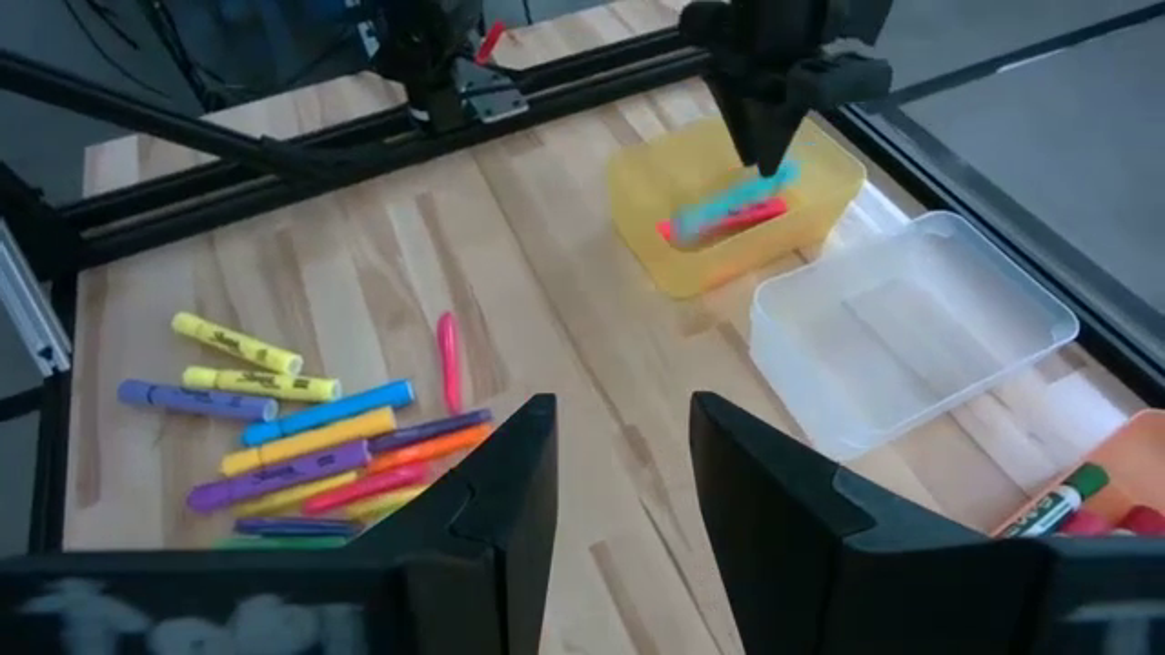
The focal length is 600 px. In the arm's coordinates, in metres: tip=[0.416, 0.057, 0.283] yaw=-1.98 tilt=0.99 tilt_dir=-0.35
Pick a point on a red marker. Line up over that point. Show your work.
Red marker: pixel (446, 324)
Spot straight below the gripper: (644, 648)
Offset right in the picture ≈ -0.142 m
Offset up in the picture ≈ 0.229 m
Picture right, in the arm's axes = (cos(yaw), sin(yaw)) = (cos(-1.98), sin(-1.98)) = (-0.398, -0.917)
Picture up, in the arm's axes = (-sin(yaw), cos(yaw)) = (0.917, -0.398)
Move = offset right × picture right + offset up × picture up = -0.142 × (-0.398, -0.917) + 0.229 × (0.917, -0.398) = (0.267, 0.039) m
Goal = tip + move = (0.416, 0.057) + (0.267, 0.039) = (0.683, 0.096) m
Distance to move = √(0.267² + 0.039²) = 0.270 m
Lined up to begin with (within 0.02 m)? 0.270 ≥ 0.02, so no
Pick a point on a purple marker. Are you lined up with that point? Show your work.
Purple marker: pixel (212, 403)
Spot straight below the gripper: (644, 648)
Offset right in the picture ≈ -0.304 m
Offset up in the picture ≈ 0.158 m
Picture right, in the arm's axes = (cos(yaw), sin(yaw)) = (cos(-1.98), sin(-1.98)) = (-0.398, -0.917)
Picture up, in the arm's axes = (-sin(yaw), cos(yaw)) = (0.917, -0.398)
Move = offset right × picture right + offset up × picture up = -0.304 × (-0.398, -0.917) + 0.158 × (0.917, -0.398) = (0.266, 0.216) m
Goal = tip + move = (0.416, 0.057) + (0.266, 0.216) = (0.682, 0.273) m
Distance to move = √(0.266² + 0.216²) = 0.343 m
Lined up (within 0.02 m)? 0.343 ≥ 0.02, so no
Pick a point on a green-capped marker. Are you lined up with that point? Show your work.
Green-capped marker: pixel (1053, 508)
Spot straight below the gripper: (644, 648)
Offset right in the picture ≈ 0.257 m
Offset up in the picture ≈ 0.072 m
Picture right, in the arm's axes = (cos(yaw), sin(yaw)) = (cos(-1.98), sin(-1.98)) = (-0.398, -0.917)
Picture up, in the arm's axes = (-sin(yaw), cos(yaw)) = (0.917, -0.398)
Move = offset right × picture right + offset up × picture up = 0.257 × (-0.398, -0.917) + 0.072 × (0.917, -0.398) = (-0.036, -0.264) m
Goal = tip + move = (0.416, 0.057) + (-0.036, -0.264) = (0.380, -0.207) m
Distance to move = √((-0.036)² + (-0.264)²) = 0.266 m
Lined up (within 0.02 m)? 0.266 ≥ 0.02, so no
